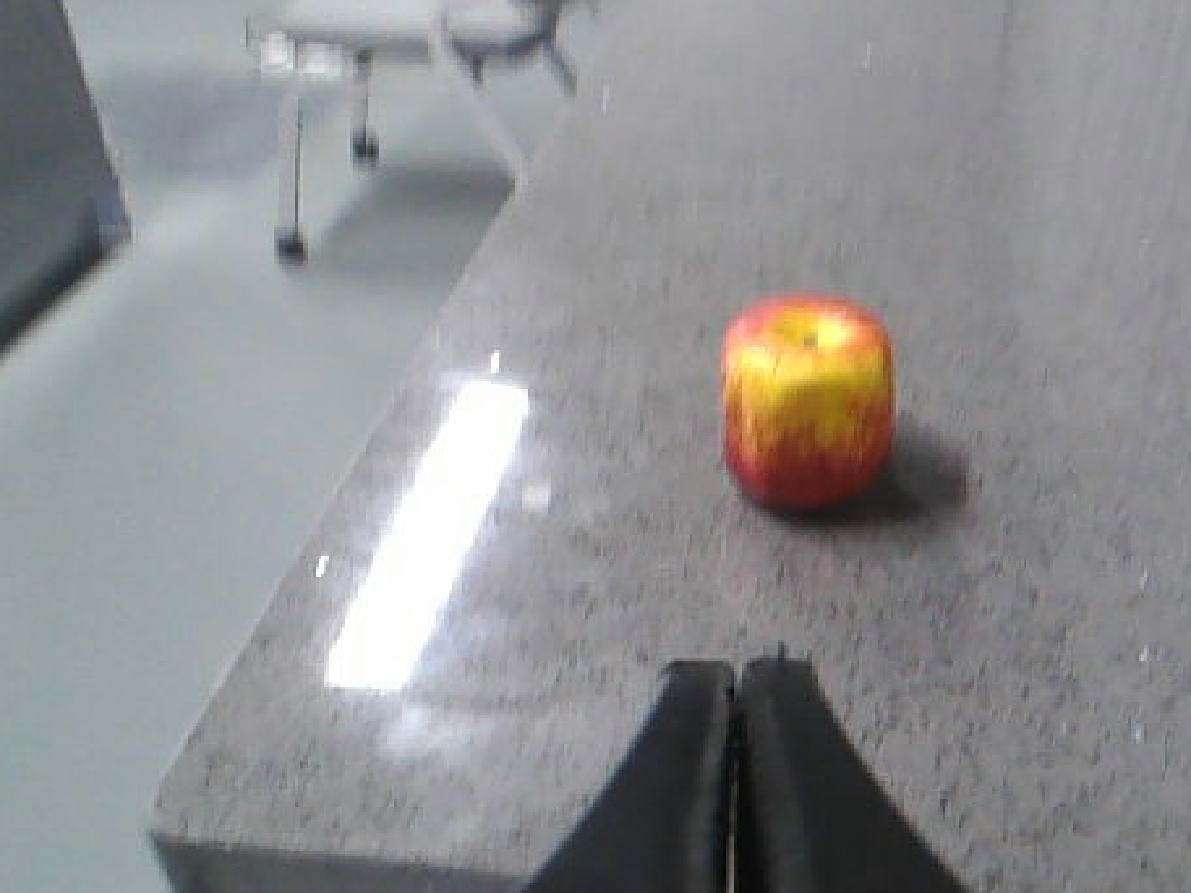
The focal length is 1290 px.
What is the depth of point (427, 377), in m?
0.549
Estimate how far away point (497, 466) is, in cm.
49.8
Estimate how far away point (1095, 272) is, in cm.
63.0
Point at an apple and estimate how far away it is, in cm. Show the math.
Position in the image: (808, 356)
Opposite edges: (804, 295), (812, 506)
Apparent size = √((812 − 804)² + (506 − 295)²) = 211 px
Physical size ≈ 8.0 cm
Depth = focal length × physical size / apparent size = 1290 × 8.0 / 211 = 48.9 cm
